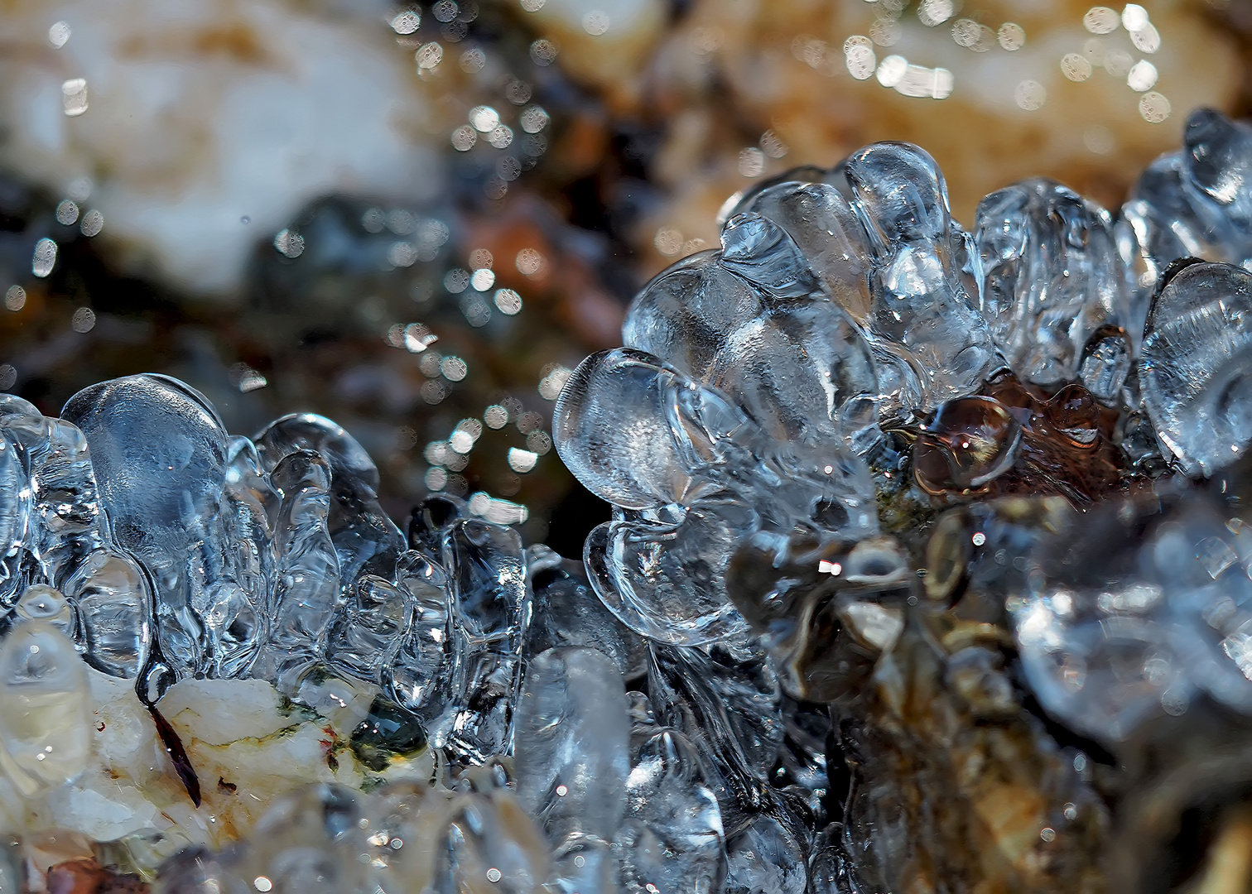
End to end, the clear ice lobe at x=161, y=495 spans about 3.0 centimetres.
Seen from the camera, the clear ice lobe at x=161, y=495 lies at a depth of 17.3 centimetres.
